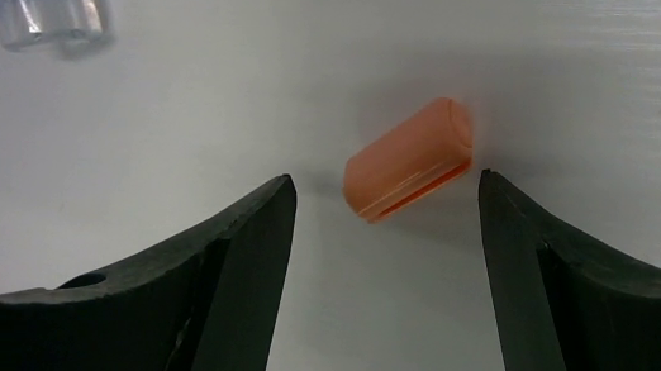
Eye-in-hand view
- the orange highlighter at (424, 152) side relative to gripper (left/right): right
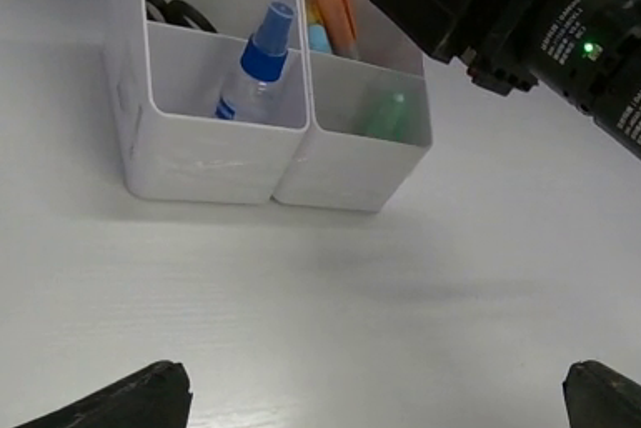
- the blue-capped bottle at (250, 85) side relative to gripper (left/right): left
